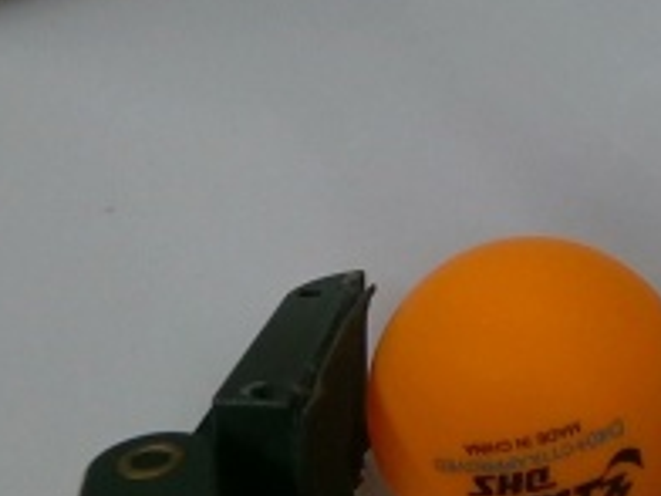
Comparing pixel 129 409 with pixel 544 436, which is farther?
pixel 129 409

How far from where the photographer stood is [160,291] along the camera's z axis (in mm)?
134

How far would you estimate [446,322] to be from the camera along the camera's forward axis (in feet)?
0.263

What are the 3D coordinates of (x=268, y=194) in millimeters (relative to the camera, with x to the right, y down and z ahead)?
(-11, -10, 142)

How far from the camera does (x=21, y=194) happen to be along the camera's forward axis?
6.06 inches

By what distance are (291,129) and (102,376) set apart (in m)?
0.058

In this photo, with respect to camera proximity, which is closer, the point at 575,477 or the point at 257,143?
the point at 575,477

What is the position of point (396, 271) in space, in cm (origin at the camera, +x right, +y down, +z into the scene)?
(1.2, 0.4, 12.6)

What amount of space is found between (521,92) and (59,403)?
0.327 ft

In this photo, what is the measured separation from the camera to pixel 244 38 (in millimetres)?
168

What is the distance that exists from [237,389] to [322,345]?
0.44 inches

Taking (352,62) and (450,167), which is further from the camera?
(352,62)

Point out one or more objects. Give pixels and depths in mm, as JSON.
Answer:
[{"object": "ball", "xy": [534, 399], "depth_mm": 70}]

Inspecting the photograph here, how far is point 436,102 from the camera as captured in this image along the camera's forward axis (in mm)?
146

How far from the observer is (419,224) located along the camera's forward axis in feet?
0.428

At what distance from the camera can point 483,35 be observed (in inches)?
6.08

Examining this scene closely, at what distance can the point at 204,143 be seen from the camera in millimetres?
152
